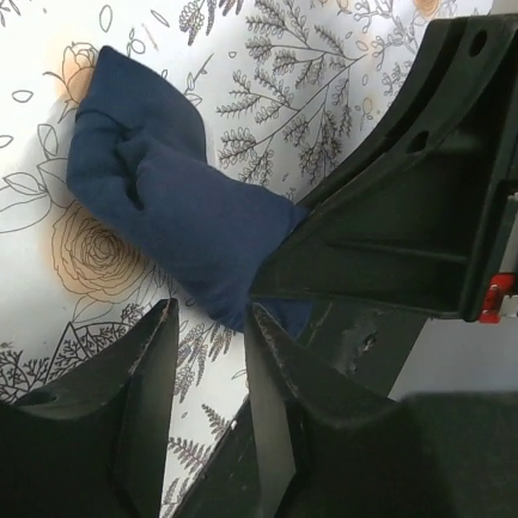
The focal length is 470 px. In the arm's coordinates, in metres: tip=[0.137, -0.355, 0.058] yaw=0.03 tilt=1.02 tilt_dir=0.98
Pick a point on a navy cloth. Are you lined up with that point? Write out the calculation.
Navy cloth: at (208, 226)
Where the gripper would land, going straight down: (142, 295)
Gap right in the picture ≈ 0.006 m
Gap up in the picture ≈ 0.027 m
Picture right, in the arm's axes = (cos(yaw), sin(yaw)) = (cos(0.03), sin(0.03)) = (1.000, 0.030)
Picture up, in the arm's axes = (-sin(yaw), cos(yaw)) = (-0.030, 1.000)
Move = gap right · picture right + gap up · picture up = 0.006 · (1.000, 0.030) + 0.027 · (-0.030, 1.000) = (0.005, 0.027) m
New position = tip + move = (0.137, -0.355) + (0.005, 0.027) = (0.142, -0.328) m
Length of the move = √(0.005² + 0.027²) = 0.027 m
Lined up (within 0.02 m)? 0.027 ≥ 0.02, so no
